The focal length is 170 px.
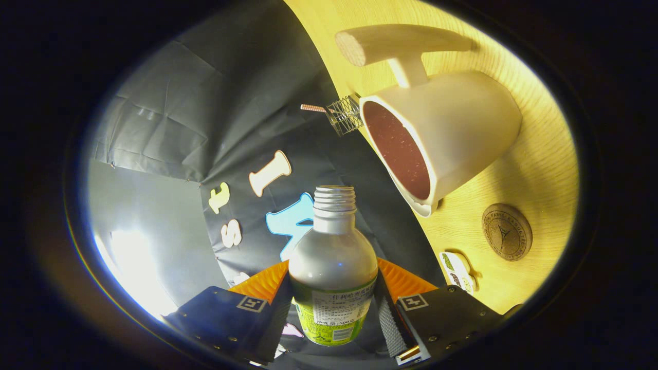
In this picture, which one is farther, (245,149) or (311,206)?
(245,149)

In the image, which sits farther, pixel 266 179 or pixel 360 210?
pixel 266 179

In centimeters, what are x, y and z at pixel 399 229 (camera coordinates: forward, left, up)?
(55.5, -23.3, -15.6)

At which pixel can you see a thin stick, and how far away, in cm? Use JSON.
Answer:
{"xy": [313, 108], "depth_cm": 36.0}

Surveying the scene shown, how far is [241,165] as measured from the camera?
3.137ft

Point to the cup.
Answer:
(442,136)

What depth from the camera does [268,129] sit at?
856 millimetres

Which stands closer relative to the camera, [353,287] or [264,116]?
[353,287]

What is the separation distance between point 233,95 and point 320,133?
518 millimetres

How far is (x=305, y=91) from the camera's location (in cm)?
71.8

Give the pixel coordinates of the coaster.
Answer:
(507, 232)

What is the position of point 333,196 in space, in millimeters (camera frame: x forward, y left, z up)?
(99, 0, -3)

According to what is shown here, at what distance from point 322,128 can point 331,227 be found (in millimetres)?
770

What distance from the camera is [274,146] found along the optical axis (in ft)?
2.85

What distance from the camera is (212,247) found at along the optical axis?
0.98 m

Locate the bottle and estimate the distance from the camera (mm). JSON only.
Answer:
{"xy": [333, 267], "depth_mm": 89}

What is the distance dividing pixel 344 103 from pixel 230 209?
95.1cm

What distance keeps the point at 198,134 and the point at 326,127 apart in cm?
76.6

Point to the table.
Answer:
(534,169)

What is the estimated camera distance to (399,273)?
102 millimetres

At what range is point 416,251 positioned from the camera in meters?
0.52

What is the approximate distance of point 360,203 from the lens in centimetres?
62.7
